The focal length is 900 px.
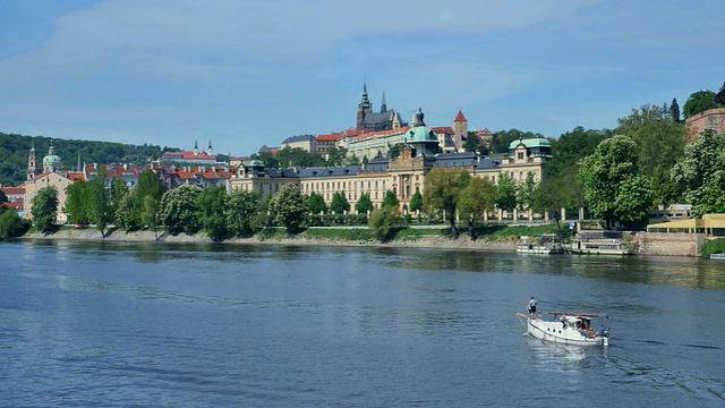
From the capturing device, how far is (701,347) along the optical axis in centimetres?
4584

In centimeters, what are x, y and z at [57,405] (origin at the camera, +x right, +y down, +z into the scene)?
(-1236, 814, 3644)

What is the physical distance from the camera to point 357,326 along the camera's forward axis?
53.1m

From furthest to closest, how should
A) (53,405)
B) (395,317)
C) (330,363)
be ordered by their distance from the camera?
(395,317) > (330,363) > (53,405)

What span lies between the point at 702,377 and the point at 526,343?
1028cm

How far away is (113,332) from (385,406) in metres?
21.7

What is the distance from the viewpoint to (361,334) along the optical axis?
1986 inches

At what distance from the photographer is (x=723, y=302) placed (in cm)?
6075

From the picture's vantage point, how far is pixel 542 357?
44.8 metres

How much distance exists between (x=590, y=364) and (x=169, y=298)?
34503mm

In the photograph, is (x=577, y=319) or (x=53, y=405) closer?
(x=53, y=405)

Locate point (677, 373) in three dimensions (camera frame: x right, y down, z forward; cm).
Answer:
(1431, 768, 4081)

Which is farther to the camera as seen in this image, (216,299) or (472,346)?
(216,299)

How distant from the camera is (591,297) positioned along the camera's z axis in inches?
2522

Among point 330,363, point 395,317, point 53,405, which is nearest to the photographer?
point 53,405

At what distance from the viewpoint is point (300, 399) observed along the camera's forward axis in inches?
1457

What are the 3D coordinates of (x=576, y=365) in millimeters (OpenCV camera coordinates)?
(10255, 7752, 43219)

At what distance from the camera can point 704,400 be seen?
36531 millimetres

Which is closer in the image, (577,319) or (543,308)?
(577,319)

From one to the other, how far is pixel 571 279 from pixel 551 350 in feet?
102

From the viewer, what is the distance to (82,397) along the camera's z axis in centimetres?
3756

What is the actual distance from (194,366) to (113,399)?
5865 millimetres

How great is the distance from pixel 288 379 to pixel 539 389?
1104cm
